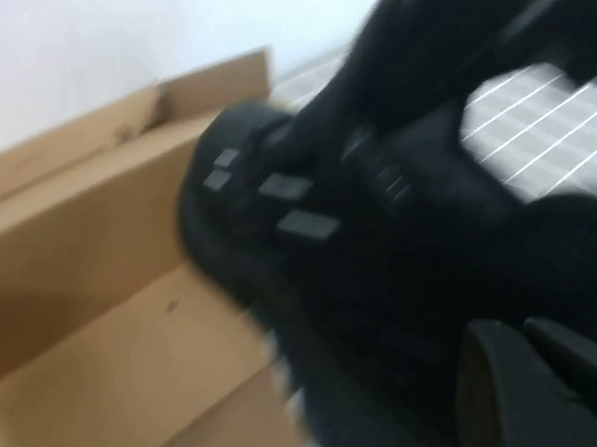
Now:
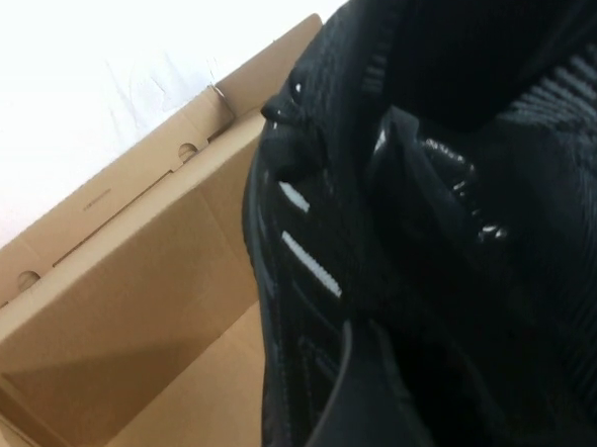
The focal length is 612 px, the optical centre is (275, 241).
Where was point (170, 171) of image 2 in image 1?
[101, 150]
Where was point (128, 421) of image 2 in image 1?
[33, 356]
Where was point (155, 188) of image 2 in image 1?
[88, 161]
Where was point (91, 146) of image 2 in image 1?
[34, 109]
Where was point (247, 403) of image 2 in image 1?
[144, 356]
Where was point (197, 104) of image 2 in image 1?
[139, 96]
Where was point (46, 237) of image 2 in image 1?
out of view
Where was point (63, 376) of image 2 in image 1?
out of view
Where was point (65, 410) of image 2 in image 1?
out of view
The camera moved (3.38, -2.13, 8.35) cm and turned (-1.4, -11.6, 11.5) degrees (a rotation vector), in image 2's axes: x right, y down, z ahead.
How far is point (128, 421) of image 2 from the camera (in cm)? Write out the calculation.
Same point in image 1: (33, 356)
Lens distortion: small
Corrected for the turn = (33, 356) rotated by (1.4, 11.6, -11.5) degrees = (192, 366)
Parallax in x = 192 - 128 = 64 px
Pixels from centre = 192 - 275 = -83 px
Depth = (focal length * move right - pixels from centre * move ahead) / parallax = (612 * 3.38 - (-83) * 8.35) / 64 = (2068.56 - (-693.05)) / 64 = 2761.61 / 64 = 43.2 cm
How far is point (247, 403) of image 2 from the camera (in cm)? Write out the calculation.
Same point in image 1: (144, 356)
Lens distortion: small
Corrected for the turn = (144, 356) rotated by (1.4, 11.6, -11.5) degrees = (293, 350)
Parallax in y = 350 - 403 = -53 px
Pixels from centre = 350 - 241 = 109 px
Depth = (focal length * move down - pixels from centre * move ahead) / parallax = (612 * (-2.13) - 109 * 8.35) / (-53) = (-1303.56 - 910.15) / (-53) = -2213.71 / (-53) = 41.8 cm
